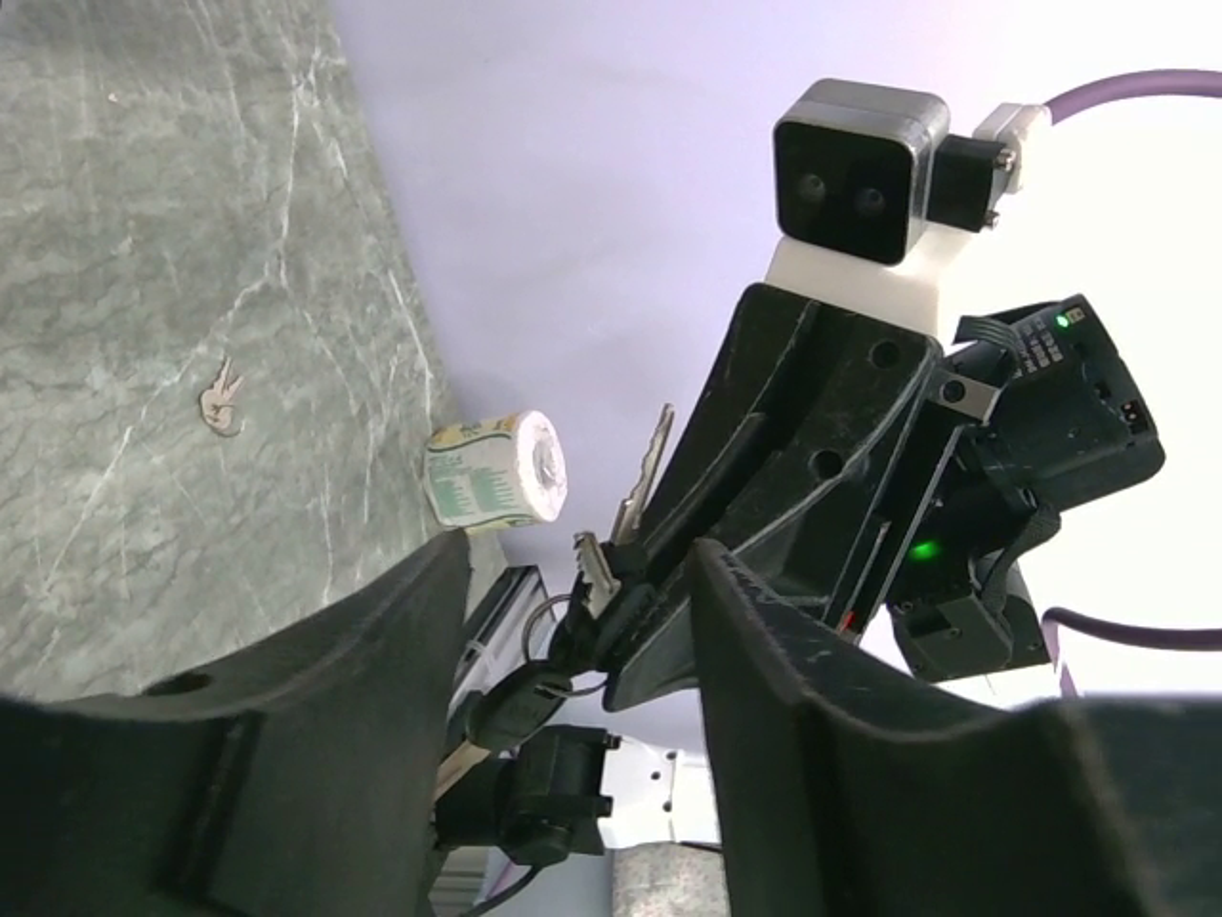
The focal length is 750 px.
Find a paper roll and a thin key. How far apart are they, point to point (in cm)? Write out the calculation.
Paper roll: pixel (493, 472), depth ≈ 62.0 cm
Thin key: pixel (592, 562), depth ≈ 17.4 cm
Gap in the image plane ≈ 9.3 cm
Depth gap = 62.0 - 17.4 = 44.6 cm
Total distance = √(gap in the image plane² + depth gap²) = √(9.3² + 44.6²) = 45.6 cm
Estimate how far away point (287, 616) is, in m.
0.470
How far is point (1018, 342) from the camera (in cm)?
25.6
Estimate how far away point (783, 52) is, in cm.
59.7
